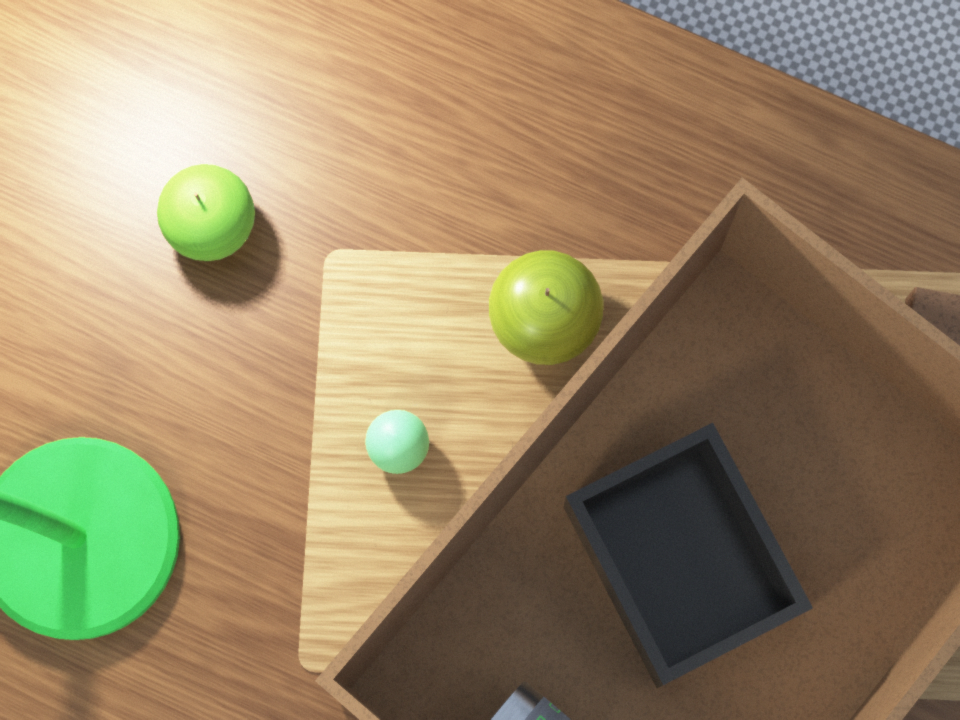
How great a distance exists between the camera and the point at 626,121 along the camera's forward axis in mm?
1185

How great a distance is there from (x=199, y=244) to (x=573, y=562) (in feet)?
1.01

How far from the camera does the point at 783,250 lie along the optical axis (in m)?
1.08

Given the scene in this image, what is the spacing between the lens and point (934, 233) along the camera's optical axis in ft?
3.82

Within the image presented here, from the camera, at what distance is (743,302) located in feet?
3.78

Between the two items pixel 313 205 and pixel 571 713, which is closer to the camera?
pixel 571 713

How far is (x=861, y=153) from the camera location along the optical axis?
117.7 cm

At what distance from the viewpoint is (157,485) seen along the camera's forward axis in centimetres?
111.9

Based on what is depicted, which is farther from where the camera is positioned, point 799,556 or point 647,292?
point 799,556

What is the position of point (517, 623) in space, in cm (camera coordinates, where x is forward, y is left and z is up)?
(110.9, -2.3, -16.3)

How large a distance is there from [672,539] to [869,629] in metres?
0.13

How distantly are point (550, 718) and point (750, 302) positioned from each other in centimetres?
29.8

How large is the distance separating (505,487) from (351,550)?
126 millimetres

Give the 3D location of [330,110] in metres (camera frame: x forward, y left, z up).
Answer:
(1.190, 0.099, 0.166)

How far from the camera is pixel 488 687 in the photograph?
3.610 ft

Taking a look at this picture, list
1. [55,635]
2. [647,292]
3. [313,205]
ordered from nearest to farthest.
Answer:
[647,292] < [55,635] < [313,205]

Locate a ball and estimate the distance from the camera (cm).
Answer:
(397, 441), 109.8 cm

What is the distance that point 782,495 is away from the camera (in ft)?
3.69
